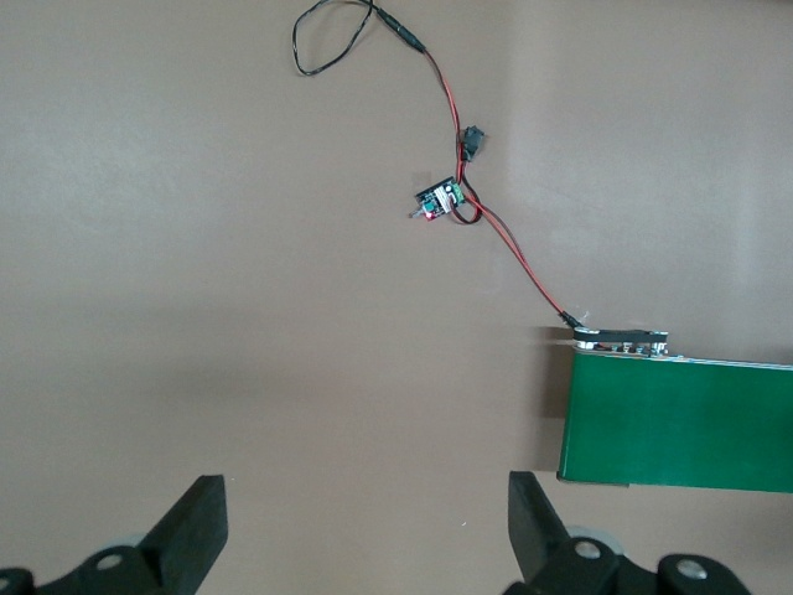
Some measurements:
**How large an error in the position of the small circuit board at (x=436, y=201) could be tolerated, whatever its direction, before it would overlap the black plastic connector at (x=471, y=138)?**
roughly 2.6 centimeters

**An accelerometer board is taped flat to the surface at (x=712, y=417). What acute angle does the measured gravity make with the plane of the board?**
roughly 88°

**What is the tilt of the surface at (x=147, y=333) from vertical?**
roughly 90°

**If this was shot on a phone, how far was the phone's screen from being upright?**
roughly 83°

